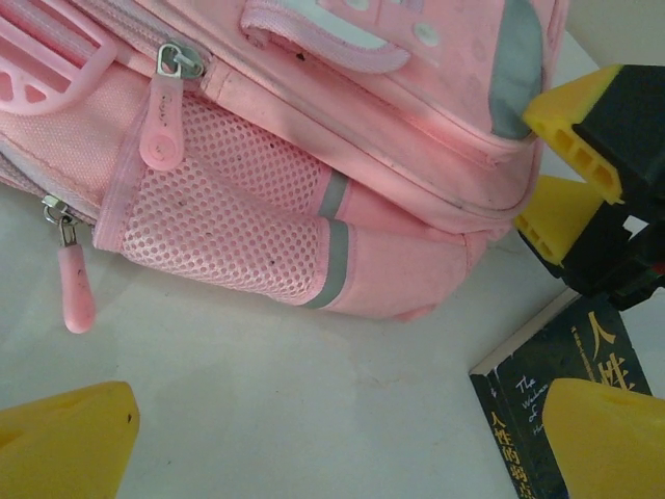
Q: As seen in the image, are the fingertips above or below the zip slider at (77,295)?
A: below
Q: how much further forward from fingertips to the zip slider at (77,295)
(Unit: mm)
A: 54
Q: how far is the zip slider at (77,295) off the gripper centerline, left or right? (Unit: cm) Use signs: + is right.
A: -9.4
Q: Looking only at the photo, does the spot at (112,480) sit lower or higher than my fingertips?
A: lower
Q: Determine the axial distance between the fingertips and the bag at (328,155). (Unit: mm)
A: 94
